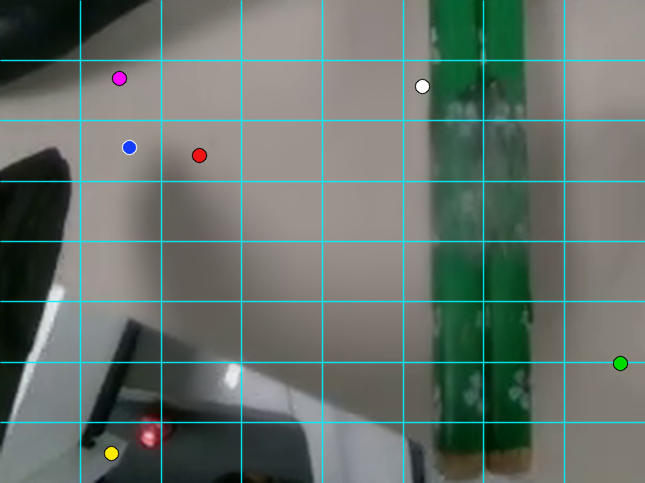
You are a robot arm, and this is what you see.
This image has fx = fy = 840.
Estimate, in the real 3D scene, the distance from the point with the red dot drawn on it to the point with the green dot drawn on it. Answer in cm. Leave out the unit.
8.1
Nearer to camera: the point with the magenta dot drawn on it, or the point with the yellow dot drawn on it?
point with the magenta dot drawn on it
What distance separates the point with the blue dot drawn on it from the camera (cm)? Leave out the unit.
14.8
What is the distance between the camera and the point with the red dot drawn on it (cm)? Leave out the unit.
14.7
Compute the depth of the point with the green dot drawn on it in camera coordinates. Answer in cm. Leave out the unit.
14.1
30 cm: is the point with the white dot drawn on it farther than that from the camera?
no
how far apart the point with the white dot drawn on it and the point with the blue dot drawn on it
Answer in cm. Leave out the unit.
5.3
